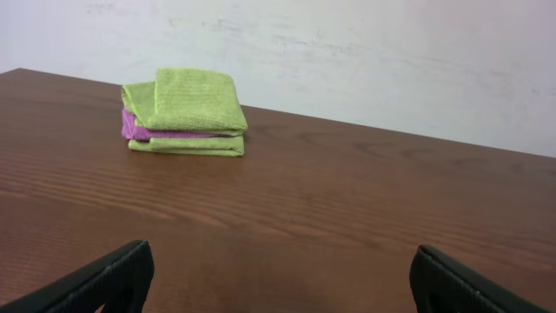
**The purple cloth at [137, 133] within 20 centimetres of the fingers' ends?
[a] Yes
[b] No**
[b] No

